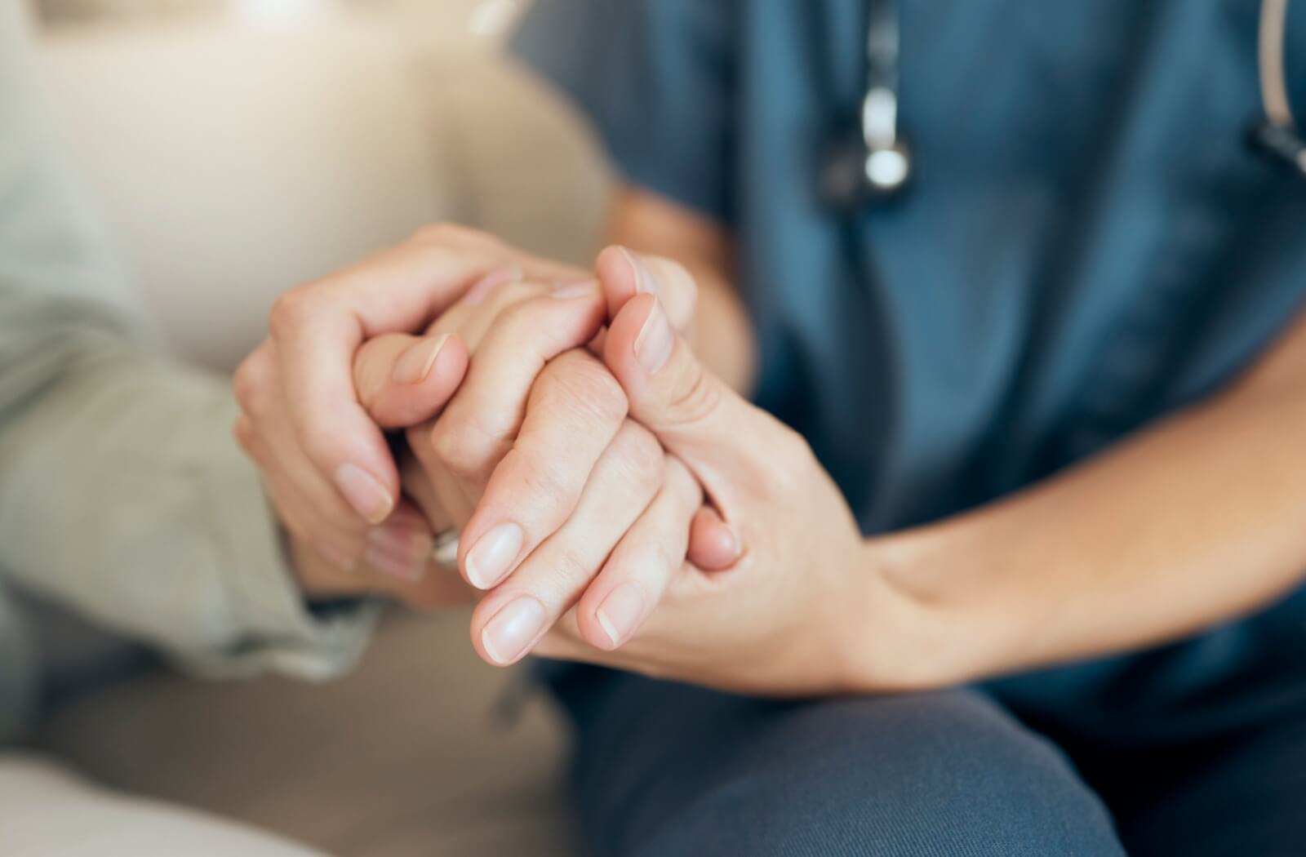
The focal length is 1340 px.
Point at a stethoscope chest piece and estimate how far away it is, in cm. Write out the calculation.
Location: (865, 173)
Edge pixels: (822, 186), (912, 160)
Span in pixels = sqrt((912 - 822)**2 + (186 - 160)**2) = 94 px
Physical span ~ 3.6 cm
Depth = focal length * physical span / span in pixels = 1340 * 3.6 / 94 = 51.3 cm
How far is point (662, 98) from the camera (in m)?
0.581
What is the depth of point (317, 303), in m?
0.387
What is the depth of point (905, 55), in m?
0.519
